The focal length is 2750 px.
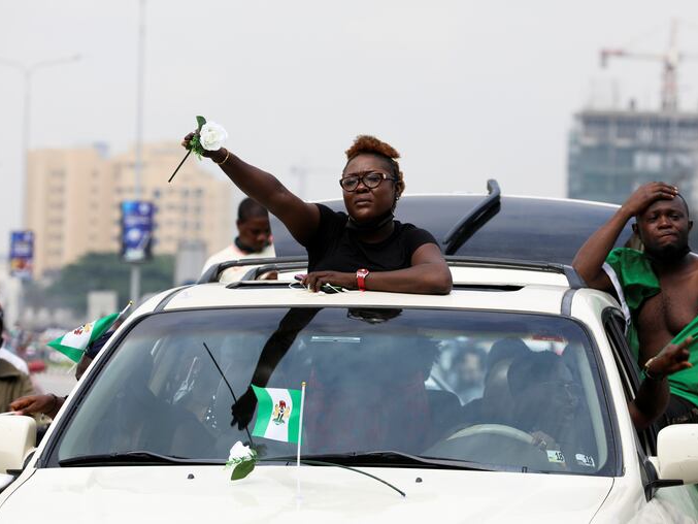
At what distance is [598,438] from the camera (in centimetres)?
792

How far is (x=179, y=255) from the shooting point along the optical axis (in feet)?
217

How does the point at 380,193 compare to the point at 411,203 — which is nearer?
the point at 380,193

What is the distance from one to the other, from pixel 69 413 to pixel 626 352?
87.9 inches

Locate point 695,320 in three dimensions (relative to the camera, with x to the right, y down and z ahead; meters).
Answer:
(1.37, 0.23, 10.87)

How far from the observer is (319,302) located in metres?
8.71

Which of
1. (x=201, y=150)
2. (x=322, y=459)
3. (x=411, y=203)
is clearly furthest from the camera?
(x=411, y=203)

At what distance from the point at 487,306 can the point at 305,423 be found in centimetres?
90

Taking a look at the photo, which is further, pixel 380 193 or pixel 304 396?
pixel 380 193

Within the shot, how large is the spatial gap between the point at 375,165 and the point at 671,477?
2.41m

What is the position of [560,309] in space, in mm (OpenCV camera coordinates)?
(667, 151, 8669)

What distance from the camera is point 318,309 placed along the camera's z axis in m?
8.69

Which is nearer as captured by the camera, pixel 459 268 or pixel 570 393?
pixel 570 393

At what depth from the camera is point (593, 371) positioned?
8250 mm

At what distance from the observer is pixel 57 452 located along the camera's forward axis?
8.06 metres

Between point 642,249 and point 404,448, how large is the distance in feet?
14.1

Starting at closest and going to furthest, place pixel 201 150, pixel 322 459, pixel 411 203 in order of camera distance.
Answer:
pixel 322 459 → pixel 201 150 → pixel 411 203

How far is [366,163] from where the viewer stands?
32.4ft

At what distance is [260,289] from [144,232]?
54266mm

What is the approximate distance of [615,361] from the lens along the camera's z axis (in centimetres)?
868

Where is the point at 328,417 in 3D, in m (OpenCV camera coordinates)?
(-0.06, 0.46, 8.08)

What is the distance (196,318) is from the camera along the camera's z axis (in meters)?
8.89

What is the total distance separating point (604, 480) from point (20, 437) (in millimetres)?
1773
